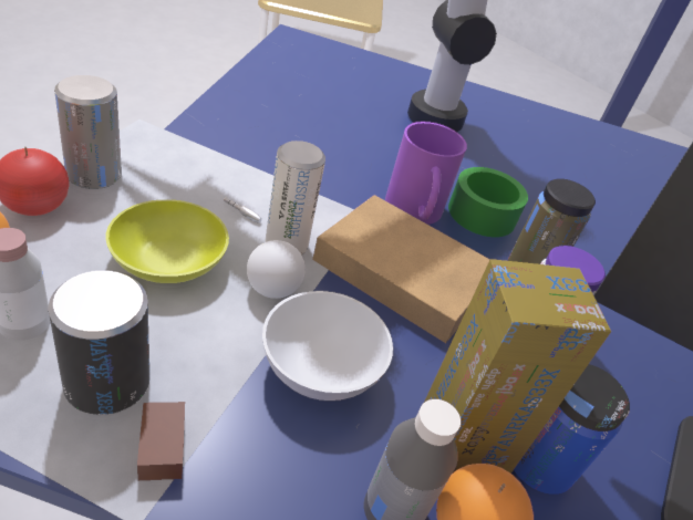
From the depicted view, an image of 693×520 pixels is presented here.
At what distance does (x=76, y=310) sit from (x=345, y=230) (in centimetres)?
33.9

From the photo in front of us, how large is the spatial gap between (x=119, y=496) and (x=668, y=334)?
1.576 ft

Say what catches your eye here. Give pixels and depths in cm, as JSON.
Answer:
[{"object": "bottle", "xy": [18, 288], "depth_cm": 53.9}, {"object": "can", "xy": [89, 131], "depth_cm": 70.5}, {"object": "bowl", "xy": [327, 344], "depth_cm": 64.2}, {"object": "jar", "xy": [576, 433], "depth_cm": 50.1}]

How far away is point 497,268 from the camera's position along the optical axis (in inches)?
18.21

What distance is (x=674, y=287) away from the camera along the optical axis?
0.51 meters

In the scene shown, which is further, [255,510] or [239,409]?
[239,409]

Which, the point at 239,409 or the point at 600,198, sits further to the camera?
the point at 600,198

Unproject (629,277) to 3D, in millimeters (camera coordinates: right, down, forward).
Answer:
(244, 15, 531)

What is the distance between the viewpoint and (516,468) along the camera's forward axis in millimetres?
566

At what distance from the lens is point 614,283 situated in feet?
1.77

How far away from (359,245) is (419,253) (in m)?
0.07

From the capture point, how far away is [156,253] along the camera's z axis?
0.69 m

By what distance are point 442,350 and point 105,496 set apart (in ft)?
1.18

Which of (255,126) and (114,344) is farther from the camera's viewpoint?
(255,126)

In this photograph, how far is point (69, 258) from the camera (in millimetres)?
669

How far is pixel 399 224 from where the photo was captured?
76.6cm

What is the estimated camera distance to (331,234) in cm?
72.6

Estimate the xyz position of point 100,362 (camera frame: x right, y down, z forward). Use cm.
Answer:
(-19.5, 8.1, 48.8)
